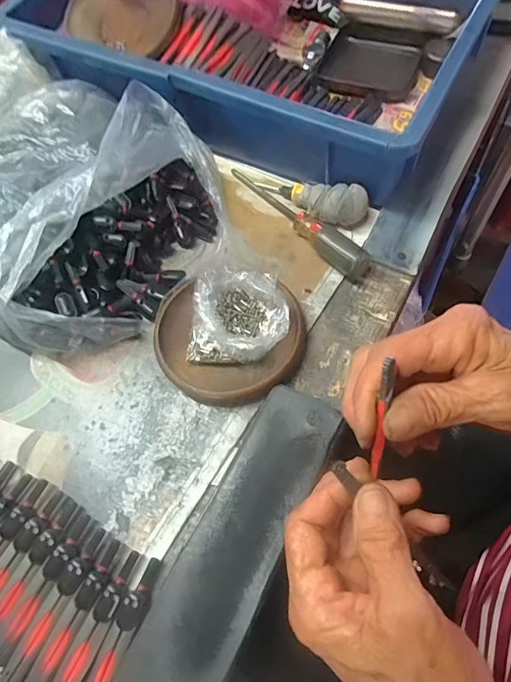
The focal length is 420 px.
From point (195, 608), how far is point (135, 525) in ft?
0.24

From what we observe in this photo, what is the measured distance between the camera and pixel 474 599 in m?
0.27

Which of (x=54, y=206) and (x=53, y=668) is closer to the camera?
(x=53, y=668)

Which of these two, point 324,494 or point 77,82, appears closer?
point 324,494

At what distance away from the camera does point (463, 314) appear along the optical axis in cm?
18.7

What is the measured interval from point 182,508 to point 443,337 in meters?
0.21

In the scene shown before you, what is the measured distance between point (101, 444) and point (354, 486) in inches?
8.31

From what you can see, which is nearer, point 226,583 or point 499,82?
point 226,583

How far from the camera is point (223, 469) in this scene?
11.53 inches

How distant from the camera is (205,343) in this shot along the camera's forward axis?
0.33 metres

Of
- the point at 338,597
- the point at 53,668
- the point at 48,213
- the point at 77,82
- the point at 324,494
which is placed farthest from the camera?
the point at 77,82

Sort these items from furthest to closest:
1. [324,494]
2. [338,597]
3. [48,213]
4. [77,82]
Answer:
[77,82]
[48,213]
[324,494]
[338,597]

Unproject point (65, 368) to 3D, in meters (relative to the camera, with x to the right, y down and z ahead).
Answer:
(-0.153, 0.026, 0.354)

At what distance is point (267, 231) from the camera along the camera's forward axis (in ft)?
1.33

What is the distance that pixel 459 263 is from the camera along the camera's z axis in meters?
1.04

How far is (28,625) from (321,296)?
0.31 metres

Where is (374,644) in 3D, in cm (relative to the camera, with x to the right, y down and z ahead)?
(4.3, 11.1, 13.6)

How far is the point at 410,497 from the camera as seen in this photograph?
0.19m

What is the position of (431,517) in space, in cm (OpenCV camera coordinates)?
(8.5, 8.5, 18.5)

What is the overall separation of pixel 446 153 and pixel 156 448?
377 millimetres

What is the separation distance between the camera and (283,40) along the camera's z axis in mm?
537

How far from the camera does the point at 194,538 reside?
0.27 meters

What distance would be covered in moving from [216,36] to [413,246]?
283mm
